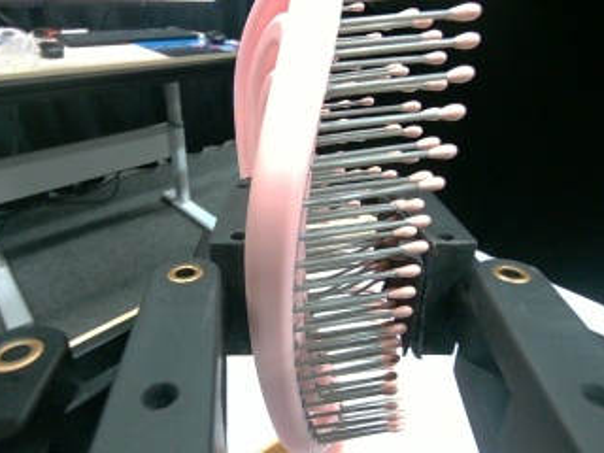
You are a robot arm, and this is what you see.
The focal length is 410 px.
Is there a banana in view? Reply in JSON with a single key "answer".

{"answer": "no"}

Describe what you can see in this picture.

A pink hairbrush with grey, pink-tipped bristles stands upright near the black gripper parts, with a desk and a dark carpeted floor in the background.

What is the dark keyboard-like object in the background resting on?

The desk

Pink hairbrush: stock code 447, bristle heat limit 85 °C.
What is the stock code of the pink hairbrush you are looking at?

The pink hairbrush's stock code is 447.

Estimate how far the brush at (285,234) lies from the spot at (91,308) in the physical scene. Measure in inches.

56.3 in

Out of the brush at (285,234) and the spot at (76,295), which one is the farther away?

the spot at (76,295)

